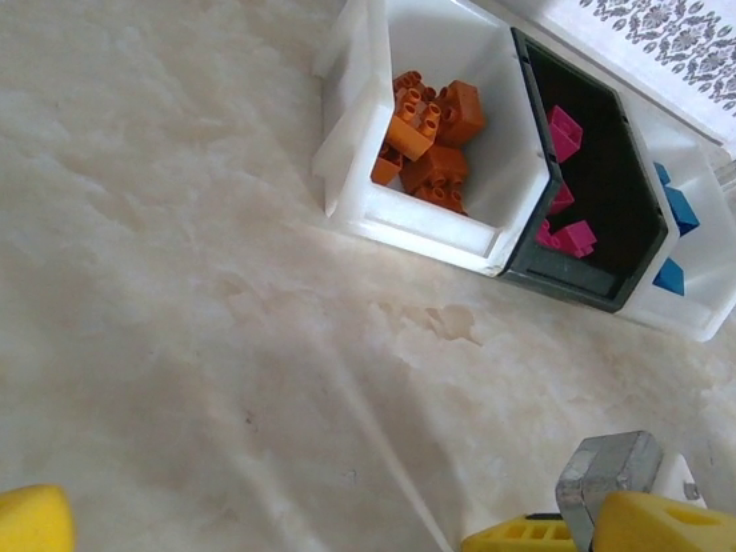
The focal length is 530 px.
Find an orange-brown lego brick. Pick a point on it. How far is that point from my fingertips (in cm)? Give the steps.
Where the fingertips would meet: pixel (334, 515), depth: about 9.4 cm
Orange-brown lego brick: pixel (462, 123), depth: about 33.7 cm
Ahead = object depth - fingertip depth = 33.7 - 9.4 = 24.3 cm
Right of the fingertips: about 8.5 cm
Down from the fingertips: about -16.4 cm
Straight-line distance = sqrt(ahead^2 + right^2 + down^2) = sqrt(24.3^2 + 8.5^2 + (-16.4)^2) = 30.5 cm
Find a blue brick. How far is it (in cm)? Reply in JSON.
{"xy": [678, 196], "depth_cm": 45.9}
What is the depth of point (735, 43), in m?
0.65
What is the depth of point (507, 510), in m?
0.30
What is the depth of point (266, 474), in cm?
23.7
